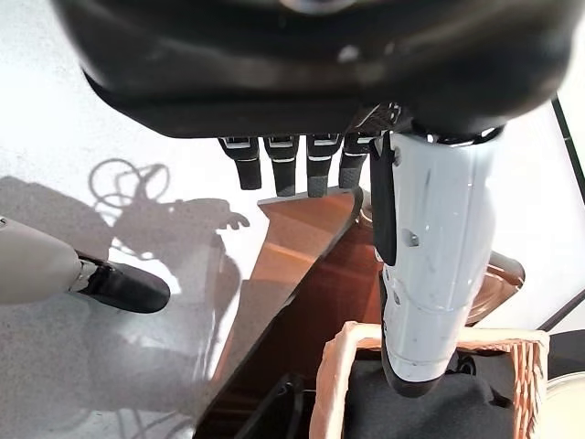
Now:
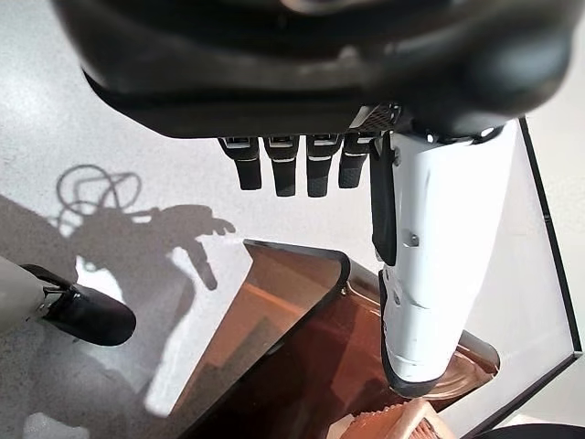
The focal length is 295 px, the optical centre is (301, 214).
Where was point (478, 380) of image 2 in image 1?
[504, 295]
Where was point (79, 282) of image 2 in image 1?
[111, 259]
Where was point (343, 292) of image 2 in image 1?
[356, 220]
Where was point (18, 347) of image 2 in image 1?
[70, 323]
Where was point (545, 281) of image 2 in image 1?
[568, 204]
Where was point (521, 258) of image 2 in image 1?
[542, 184]
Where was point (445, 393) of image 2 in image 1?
[470, 310]
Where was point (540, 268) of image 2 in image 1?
[563, 192]
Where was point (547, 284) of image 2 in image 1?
[571, 208]
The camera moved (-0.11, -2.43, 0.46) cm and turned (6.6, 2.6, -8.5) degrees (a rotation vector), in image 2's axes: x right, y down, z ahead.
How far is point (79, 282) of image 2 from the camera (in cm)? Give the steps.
In image 1: (111, 259)
Lens distortion: small
Corrected for the turn = (111, 259) rotated by (-6.6, -2.6, 8.5) degrees = (80, 265)
Shift in y = 265 - 282 = -17 px
Pixels from centre = 265 - 214 = 51 px
Depth = (focal length * move down - pixels from centre * move ahead) / shift = (295 * (-2.43) - 51 * 0.46) / (-17) = (-716.85 - 23.46) / (-17) = -740.31 / (-17) = 43.5 cm
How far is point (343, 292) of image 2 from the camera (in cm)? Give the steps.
In image 1: (356, 220)
Lens distortion: small
Corrected for the turn = (356, 220) rotated by (-6.6, -2.6, 8.5) degrees = (339, 261)
Shift in y = 261 - 292 = -31 px
Pixels from centre = 261 - 214 = 47 px
Depth = (focal length * move down - pixels from centre * move ahead) / shift = (295 * (-2.43) - 47 * 0.46) / (-31) = (-716.85 - 21.62) / (-31) = -738.47 / (-31) = 23.8 cm
